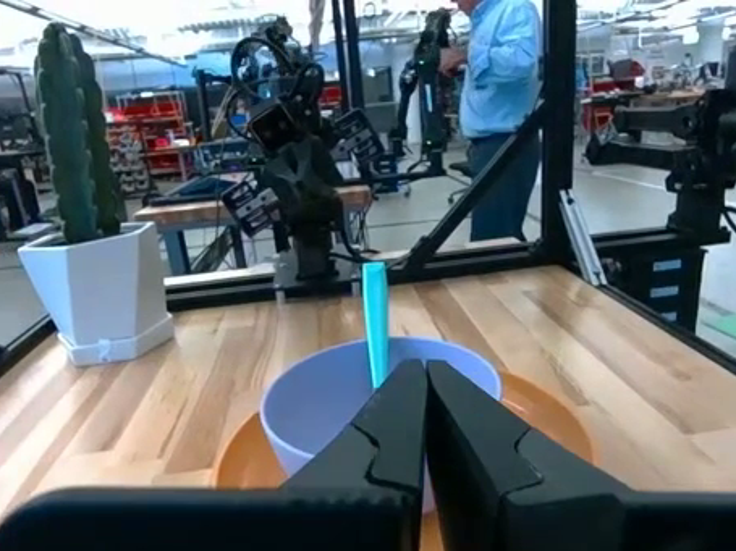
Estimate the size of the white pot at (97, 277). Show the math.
Physical size ~ 14.0 cm
Edges: (88, 243), (107, 361)
Apparent size = sqrt((107 - 88)**2 + (361 - 243)**2) = 120 px
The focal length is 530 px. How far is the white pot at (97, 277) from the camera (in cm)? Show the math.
Depth = focal length * physical size / apparent size = 530 * 14.0 / 120 = 61.8 cm
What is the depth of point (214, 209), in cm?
173.7
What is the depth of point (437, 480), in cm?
8.9
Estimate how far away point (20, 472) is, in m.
0.420
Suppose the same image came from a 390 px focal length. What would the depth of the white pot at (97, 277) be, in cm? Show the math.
Depth = focal length * physical size / apparent size = 390 * 14.0 / 120 = 45.5 cm
